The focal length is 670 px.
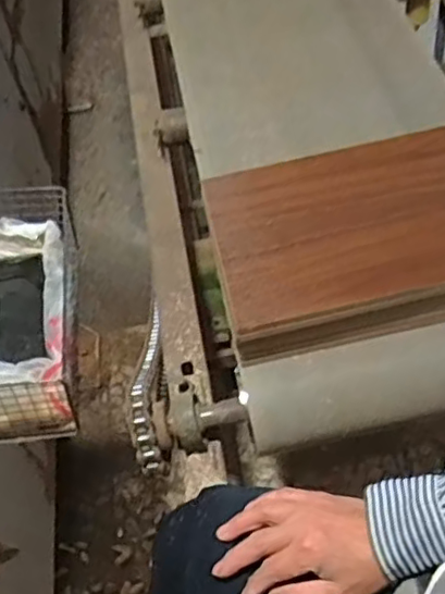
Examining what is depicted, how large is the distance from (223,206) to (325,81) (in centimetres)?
40.6

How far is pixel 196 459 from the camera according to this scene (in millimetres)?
734

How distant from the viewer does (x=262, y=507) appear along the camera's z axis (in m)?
0.55

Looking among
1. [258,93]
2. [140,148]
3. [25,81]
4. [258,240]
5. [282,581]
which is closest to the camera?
[282,581]

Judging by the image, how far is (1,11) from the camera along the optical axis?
1.67 metres

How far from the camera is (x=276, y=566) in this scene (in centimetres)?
51.7

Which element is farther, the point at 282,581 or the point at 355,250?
the point at 355,250

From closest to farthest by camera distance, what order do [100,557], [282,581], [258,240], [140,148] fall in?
[282,581] < [258,240] < [140,148] < [100,557]

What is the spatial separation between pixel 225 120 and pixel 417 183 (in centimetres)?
34.6

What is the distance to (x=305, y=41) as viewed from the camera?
116.1 cm

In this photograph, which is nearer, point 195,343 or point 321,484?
point 195,343

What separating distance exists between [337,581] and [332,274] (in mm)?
327

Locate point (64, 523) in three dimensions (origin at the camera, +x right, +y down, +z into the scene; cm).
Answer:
(-32.4, 46.8, 136.8)

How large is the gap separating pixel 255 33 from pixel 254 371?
0.65 metres

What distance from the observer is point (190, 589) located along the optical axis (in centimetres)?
57.7

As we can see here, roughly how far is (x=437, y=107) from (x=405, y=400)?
23.45 inches

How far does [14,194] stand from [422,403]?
501 millimetres

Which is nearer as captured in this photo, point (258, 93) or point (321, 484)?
point (258, 93)

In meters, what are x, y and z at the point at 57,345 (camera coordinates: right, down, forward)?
(-0.158, 0.048, 0.655)

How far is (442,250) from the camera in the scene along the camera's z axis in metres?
0.73

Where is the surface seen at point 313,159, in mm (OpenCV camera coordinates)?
(115, -170, 855)

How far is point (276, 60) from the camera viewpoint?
1.10 metres

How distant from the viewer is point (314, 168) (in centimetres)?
84.4
